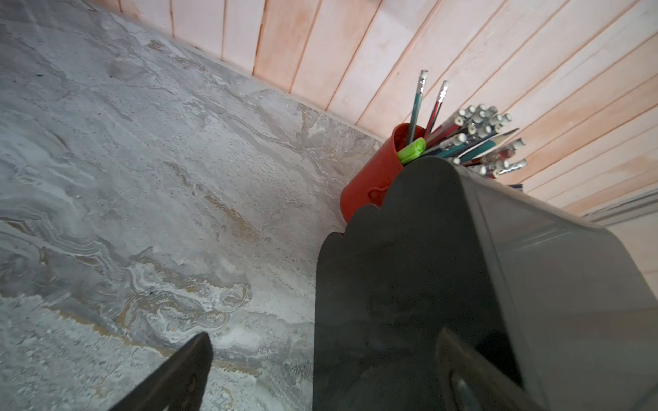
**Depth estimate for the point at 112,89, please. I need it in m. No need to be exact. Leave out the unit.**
0.26

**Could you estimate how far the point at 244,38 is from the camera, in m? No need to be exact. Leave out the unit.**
0.33

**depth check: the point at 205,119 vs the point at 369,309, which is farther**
point at 205,119

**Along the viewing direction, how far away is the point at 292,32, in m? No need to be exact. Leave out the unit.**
0.32

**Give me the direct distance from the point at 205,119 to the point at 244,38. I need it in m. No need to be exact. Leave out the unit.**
0.14

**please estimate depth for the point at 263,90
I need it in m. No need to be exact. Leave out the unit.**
0.35

